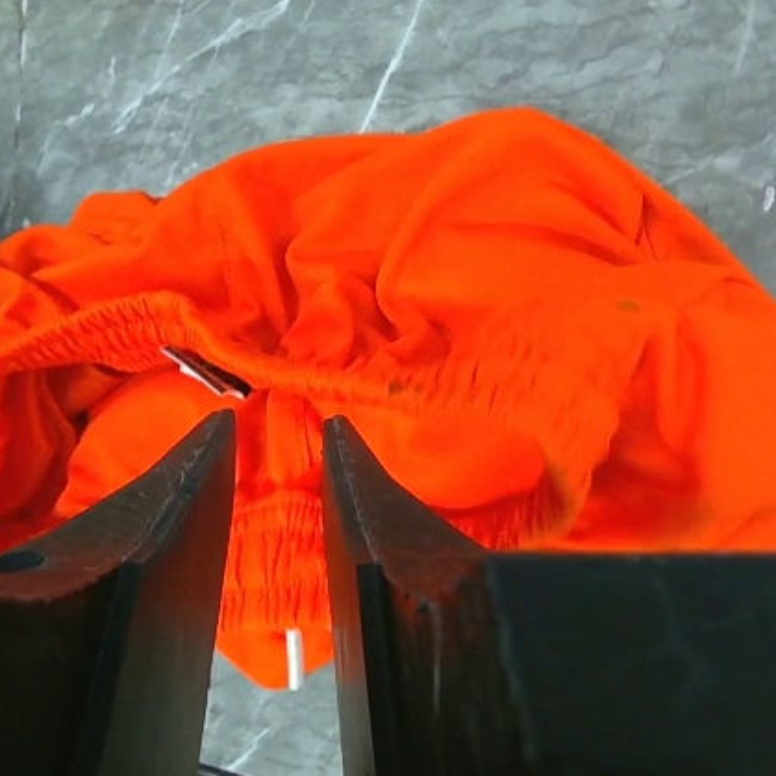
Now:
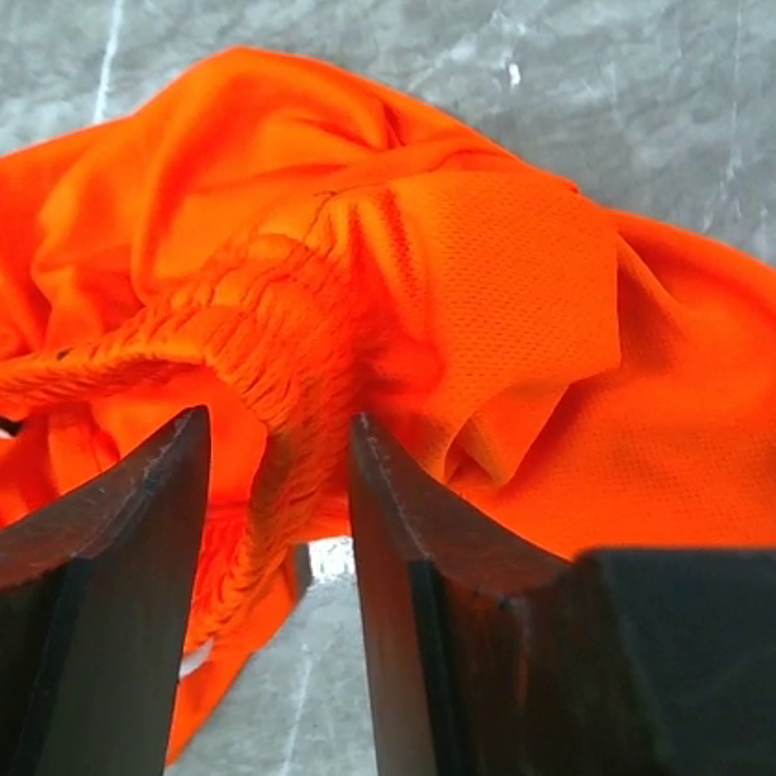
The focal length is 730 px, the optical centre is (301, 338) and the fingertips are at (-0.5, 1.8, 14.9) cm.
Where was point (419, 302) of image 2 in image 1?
[683, 419]
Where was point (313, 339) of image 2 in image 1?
[605, 435]
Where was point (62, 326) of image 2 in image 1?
[311, 318]
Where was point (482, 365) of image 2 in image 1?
[725, 483]
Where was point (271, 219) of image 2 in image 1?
[581, 323]
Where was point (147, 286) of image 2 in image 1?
[389, 298]
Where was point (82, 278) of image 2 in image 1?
[341, 282]
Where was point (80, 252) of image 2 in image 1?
[331, 249]
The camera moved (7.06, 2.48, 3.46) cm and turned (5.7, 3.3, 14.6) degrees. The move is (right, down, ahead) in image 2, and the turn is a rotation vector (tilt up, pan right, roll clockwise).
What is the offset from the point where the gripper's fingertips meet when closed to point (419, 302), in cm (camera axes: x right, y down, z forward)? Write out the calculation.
Same point in image 1: (683, 419)
Lens distortion: small
With the camera's turn undone = (683, 419) rotated by (-5.7, -3.3, -14.6) degrees = (651, 397)
Parallax in x = 651 − 419 = 232 px
Pixels from centre = 651 − 301 = 350 px
Depth = (focal length × move right − pixels from centre × move ahead) / parallax = (730 × 7.06 − 350 × 3.46) / 232 = (5153.8 − 1211) / 232 = 3942.8 / 232 = 17.0 cm
Right of the camera = (x − centre x) × depth / focal length = (419 − 301) × 17.0 / 730 = 2.7 cm
Down from the camera = (y − centre y) × depth / focal length = (302 − 338) × 17.0 / 730 = -0.8 cm
Offset = (right, down, depth) − fingertips = (2.7, -0.8, 17.0) − (-0.5, 1.8, 14.9) = (3.2, -2.6, 2.1) cm
Would closing now pinch that exact spot? no
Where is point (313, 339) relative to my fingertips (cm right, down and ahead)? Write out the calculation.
Same point in image 1: (605, 435)
Lens distortion: small
With the camera's turn undone = (605, 435) rotated by (-5.7, -3.3, -14.6) degrees = (584, 432)
Parallax in x = 584 − 313 = 271 px
Pixels from centre = 584 − 301 = 283 px
Depth = (focal length × move right − pixels from centre × move ahead) / parallax = (730 × 7.06 − 283 × 3.46) / 271 = (5153.8 − 979.18) / 271 = 4174.62 / 271 = 15.4 cm
Right of the camera = (x − centre x) × depth / focal length = (313 − 301) × 15.4 / 730 = 0.3 cm
Down from the camera = (y − centre y) × depth / focal length = (339 − 338) × 15.4 / 730 = 0.0 cm
Offset = (right, down, depth) − fingertips = (0.3, 0.0, 15.4) − (-0.5, 1.8, 14.9) = (0.8, -1.8, 0.5) cm
Would closing now pinch that exact spot? no
